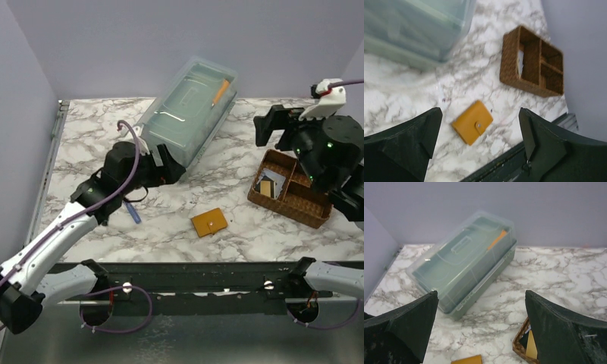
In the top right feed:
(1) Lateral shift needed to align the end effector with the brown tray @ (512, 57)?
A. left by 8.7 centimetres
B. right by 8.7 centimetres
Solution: B
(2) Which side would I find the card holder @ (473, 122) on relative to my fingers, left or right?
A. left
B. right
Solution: A
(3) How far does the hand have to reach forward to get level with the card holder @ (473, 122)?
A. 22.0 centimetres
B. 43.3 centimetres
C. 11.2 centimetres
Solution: C
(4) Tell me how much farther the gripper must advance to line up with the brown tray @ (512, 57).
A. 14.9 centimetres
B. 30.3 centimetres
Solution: B
